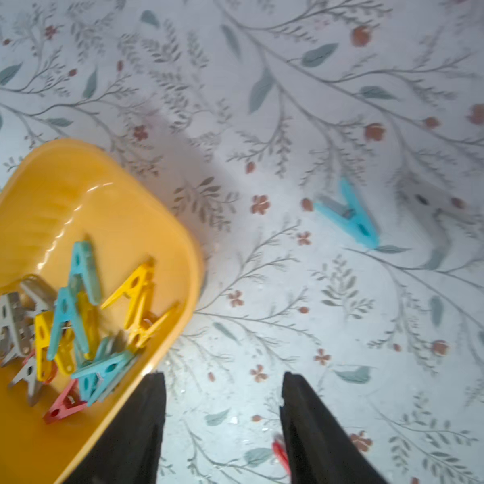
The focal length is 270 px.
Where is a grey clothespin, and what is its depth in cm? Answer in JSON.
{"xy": [11, 338], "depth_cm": 25.8}
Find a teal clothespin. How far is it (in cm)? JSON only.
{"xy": [65, 313], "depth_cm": 23.3}
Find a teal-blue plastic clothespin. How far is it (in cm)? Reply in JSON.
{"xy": [353, 220], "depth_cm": 21.1}
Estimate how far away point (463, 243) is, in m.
0.207
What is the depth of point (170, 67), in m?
0.249
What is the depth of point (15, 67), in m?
0.277
